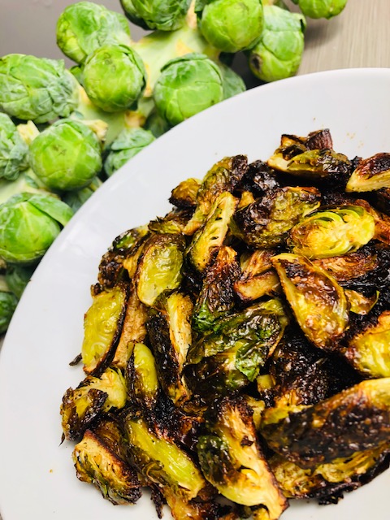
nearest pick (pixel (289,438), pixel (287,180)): pixel (289,438)
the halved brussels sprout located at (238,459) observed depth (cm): 26
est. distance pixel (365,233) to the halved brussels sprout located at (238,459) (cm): 9
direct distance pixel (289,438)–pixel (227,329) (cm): 5
